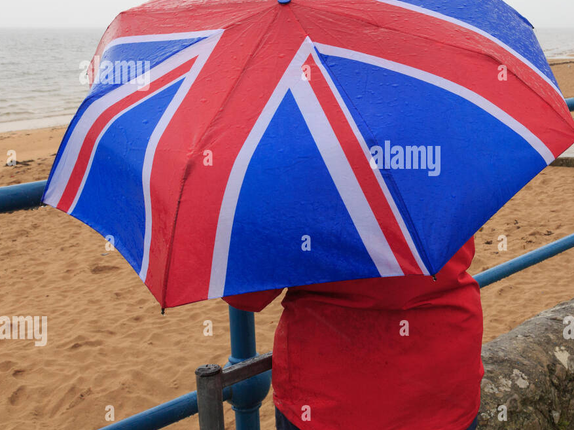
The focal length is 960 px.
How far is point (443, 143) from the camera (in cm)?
170.8
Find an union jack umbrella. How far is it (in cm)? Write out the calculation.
Pixel: (306, 125)
Edges: (51, 173), (553, 79)
Apparent size = √((553 − 51)² + (173 − 79)²) = 511 px
Real size ≈ 92.7 cm
Distance from the camera = focal length × real size / apparent size = 960 × 92.7 / 511 = 174.2 cm
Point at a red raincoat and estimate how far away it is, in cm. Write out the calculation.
Pixel: (379, 355)
Edges: (274, 366), (481, 345)
Apparent size = √((481 − 274)² + (366 − 345)²) = 208 px
Real size ≈ 42.1 cm
Distance from the camera = focal length × real size / apparent size = 960 × 42.1 / 208 = 194.3 cm
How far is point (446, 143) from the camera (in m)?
1.71
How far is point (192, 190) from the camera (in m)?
1.62
